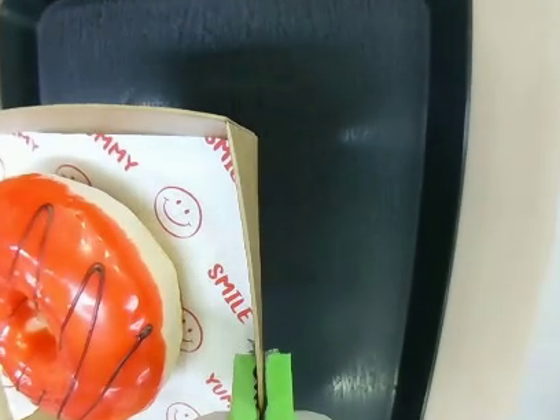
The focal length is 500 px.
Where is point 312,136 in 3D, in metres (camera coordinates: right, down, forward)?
(0.020, -0.045, 0.301)

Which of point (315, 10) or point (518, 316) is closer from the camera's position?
point (315, 10)

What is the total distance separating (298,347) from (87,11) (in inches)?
10.63

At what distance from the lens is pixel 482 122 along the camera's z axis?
0.293 metres

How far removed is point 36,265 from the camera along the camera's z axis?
5.13 inches

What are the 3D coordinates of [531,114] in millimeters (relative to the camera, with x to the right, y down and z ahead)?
(161, -63, 288)

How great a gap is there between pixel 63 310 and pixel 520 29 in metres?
0.293

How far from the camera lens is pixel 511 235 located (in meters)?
0.313

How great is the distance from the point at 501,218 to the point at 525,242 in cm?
2.6

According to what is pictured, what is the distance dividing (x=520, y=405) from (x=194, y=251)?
1.586 meters

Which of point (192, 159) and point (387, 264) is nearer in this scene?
point (192, 159)

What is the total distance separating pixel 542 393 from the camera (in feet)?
4.452

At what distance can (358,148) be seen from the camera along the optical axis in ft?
0.987

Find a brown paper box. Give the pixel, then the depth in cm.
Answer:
(216, 234), 14.4 cm

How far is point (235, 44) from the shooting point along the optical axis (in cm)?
28.8

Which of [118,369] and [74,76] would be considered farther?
[74,76]

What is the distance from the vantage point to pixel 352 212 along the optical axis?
12.32 inches

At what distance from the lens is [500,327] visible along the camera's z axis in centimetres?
33.4

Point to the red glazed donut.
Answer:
[67,299]
